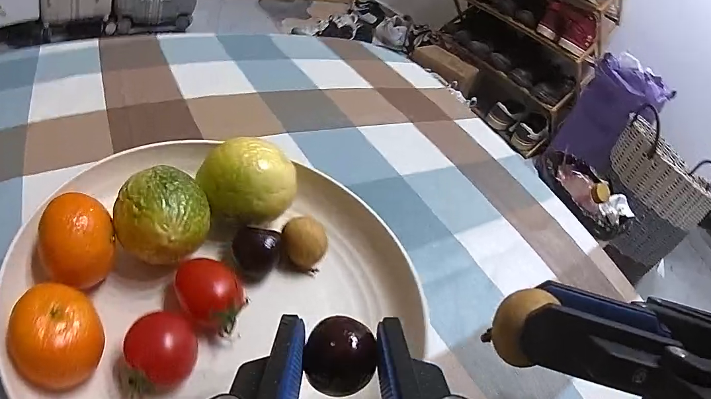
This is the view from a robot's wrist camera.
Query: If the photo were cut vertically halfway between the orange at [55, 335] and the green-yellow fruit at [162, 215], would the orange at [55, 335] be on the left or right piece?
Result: Left.
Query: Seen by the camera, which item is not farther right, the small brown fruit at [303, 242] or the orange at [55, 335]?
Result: The orange.
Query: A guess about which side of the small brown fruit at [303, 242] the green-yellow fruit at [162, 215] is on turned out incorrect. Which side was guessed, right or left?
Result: Right.
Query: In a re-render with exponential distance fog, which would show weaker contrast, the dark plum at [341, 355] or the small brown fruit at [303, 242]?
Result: The small brown fruit.
